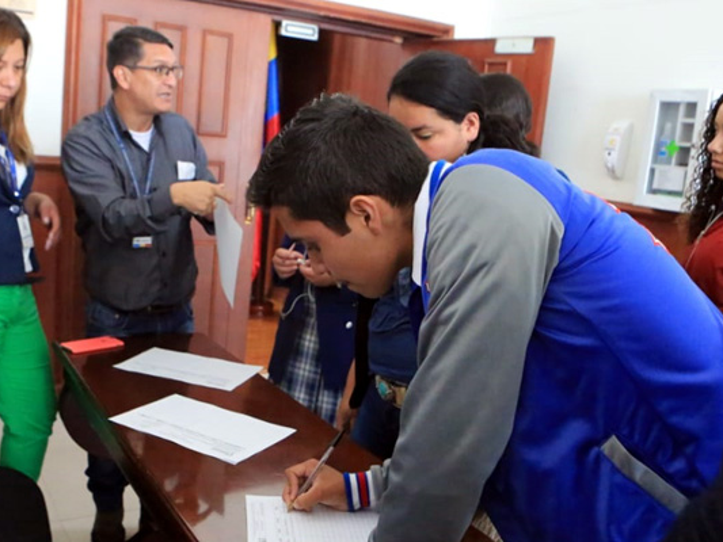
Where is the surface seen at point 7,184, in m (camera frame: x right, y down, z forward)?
(-0.92, -0.22, 1.91)

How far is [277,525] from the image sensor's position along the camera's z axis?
110 cm

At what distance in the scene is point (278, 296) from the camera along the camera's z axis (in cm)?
600

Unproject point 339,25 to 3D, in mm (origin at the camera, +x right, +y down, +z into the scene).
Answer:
(-115, -1279, 3932)

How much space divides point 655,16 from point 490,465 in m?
3.09

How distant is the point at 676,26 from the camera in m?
3.32

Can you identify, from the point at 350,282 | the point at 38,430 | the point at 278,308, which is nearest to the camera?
the point at 350,282

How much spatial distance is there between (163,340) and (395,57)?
340 cm

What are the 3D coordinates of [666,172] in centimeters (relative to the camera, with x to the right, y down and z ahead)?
(129, -42, 331)

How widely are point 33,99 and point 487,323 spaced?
113 inches

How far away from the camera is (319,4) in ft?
12.2

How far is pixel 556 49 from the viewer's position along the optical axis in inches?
153

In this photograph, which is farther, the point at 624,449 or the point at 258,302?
the point at 258,302

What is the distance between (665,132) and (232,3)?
204cm

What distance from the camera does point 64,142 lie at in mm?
2207

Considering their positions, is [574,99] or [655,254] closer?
[655,254]

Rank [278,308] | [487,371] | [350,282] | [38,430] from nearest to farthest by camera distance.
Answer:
[487,371] → [350,282] → [38,430] → [278,308]

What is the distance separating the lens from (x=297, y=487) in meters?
1.17

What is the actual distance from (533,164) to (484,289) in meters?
0.18

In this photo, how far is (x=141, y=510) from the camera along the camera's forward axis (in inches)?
91.0

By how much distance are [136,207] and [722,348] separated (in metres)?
1.60

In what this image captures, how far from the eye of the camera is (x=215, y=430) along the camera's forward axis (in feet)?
4.68

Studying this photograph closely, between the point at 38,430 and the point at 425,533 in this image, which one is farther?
the point at 38,430
